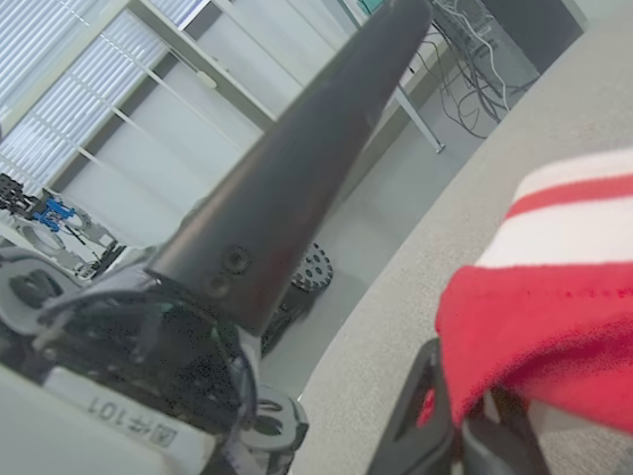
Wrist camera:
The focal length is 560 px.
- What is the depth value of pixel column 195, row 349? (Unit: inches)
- I'd estimate 4.7 in.
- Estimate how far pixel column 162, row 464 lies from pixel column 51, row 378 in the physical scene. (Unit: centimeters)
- ~2.4 cm
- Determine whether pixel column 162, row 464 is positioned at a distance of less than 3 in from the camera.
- Nope.
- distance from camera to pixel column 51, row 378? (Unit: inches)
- It's roughly 4.3 in from the lens.
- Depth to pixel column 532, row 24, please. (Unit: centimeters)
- Maybe 135.6 cm.
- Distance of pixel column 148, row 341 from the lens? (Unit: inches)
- The depth is 4.6 in.
